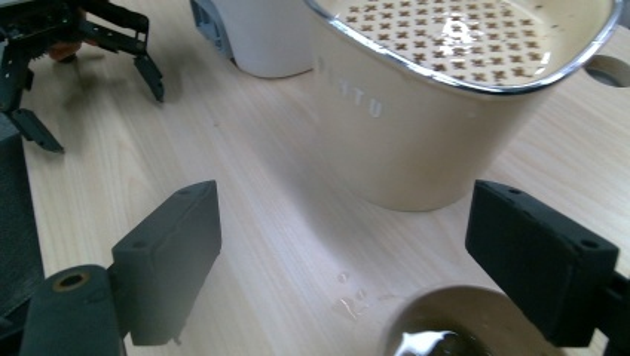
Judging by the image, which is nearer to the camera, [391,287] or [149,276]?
[149,276]

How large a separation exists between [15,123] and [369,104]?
0.873 ft

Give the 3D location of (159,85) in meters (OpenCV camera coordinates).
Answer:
(-0.138, -0.083, 0.287)

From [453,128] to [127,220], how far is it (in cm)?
22.8

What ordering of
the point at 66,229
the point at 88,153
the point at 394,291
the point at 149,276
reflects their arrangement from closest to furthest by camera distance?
the point at 149,276, the point at 394,291, the point at 66,229, the point at 88,153

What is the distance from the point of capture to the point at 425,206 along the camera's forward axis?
0.764ft

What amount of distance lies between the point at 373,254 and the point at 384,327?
4.6cm

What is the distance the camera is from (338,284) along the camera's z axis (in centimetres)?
21.3

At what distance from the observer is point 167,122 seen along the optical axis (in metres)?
0.289

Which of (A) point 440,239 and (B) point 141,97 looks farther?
(B) point 141,97

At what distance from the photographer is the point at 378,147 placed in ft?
0.617

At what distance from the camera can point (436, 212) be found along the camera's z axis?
0.240 m

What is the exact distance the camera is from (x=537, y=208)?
75 millimetres

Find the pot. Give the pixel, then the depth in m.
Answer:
(437, 111), 0.143 m

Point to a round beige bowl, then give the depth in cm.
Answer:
(437, 327), 16.3 cm

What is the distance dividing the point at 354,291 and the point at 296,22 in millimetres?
219

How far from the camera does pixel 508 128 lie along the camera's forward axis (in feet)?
0.512

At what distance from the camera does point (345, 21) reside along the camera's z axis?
19.6cm

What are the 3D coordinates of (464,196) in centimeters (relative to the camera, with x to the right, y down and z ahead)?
(11.3, 1.4, 24.3)
